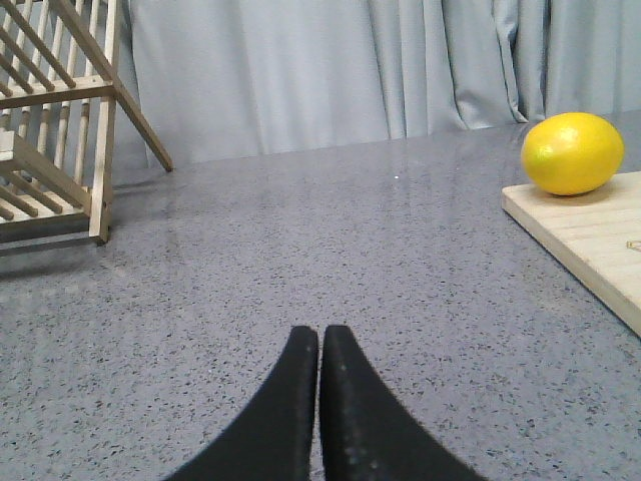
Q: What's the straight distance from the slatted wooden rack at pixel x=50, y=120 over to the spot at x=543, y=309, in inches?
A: Looks like 21.4 in.
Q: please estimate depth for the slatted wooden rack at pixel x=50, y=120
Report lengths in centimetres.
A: The camera is 56.7 cm from the slatted wooden rack at pixel x=50, y=120.
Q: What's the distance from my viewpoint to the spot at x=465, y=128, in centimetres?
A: Roughly 76.0 cm from the viewpoint.
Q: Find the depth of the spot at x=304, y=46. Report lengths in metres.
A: Around 0.720 m.
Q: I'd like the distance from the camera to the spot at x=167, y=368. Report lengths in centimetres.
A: It's about 28.0 cm away.
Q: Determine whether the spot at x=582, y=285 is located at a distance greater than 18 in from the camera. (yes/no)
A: no
